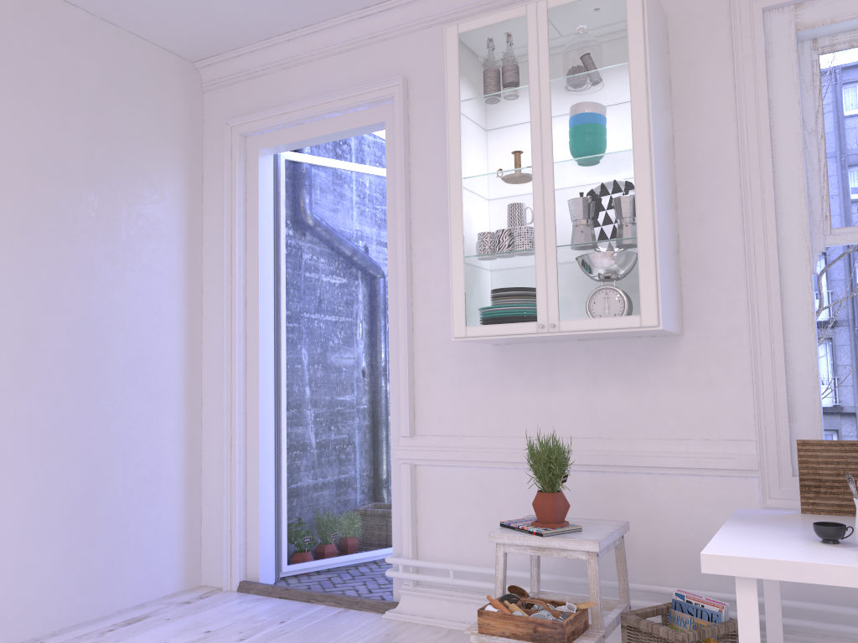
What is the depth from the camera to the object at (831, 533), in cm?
197.0
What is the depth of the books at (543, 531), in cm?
268.2
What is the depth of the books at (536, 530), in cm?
268.1
